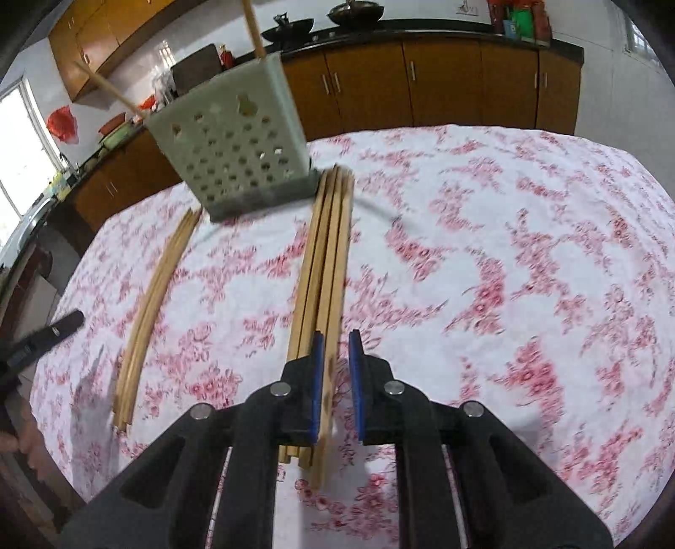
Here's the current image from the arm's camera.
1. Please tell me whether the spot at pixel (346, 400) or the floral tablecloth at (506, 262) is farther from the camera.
The floral tablecloth at (506, 262)
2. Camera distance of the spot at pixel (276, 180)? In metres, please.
0.24 metres
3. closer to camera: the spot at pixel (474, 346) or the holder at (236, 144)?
The spot at pixel (474, 346)
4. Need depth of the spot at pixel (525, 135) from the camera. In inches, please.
10 inches
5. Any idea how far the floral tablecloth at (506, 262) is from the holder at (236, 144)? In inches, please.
9 inches
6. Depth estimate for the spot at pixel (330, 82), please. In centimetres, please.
104 centimetres
